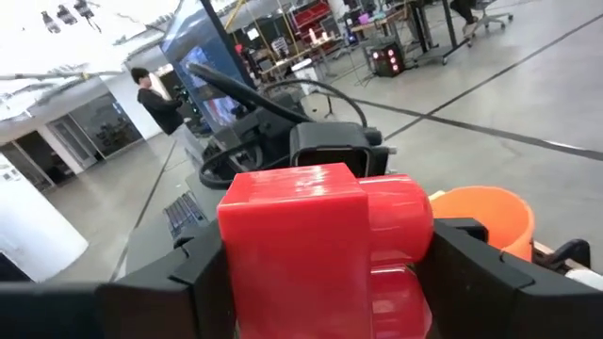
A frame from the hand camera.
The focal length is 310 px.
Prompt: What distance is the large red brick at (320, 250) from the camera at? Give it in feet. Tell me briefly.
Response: It's about 0.3 feet away.

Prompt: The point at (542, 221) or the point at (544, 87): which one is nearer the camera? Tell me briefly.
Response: Should be the point at (542, 221).

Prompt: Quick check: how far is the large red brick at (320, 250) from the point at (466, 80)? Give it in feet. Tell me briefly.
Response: Best guess: 13.3 feet.

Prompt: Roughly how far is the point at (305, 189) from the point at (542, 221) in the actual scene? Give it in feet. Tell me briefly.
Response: Best guess: 6.5 feet.

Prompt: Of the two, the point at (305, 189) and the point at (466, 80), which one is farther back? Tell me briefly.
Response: That's the point at (466, 80).

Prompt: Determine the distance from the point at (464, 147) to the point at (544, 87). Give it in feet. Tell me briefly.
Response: 3.4 feet

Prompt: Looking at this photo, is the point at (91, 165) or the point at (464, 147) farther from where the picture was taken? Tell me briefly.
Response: The more distant is the point at (91, 165).

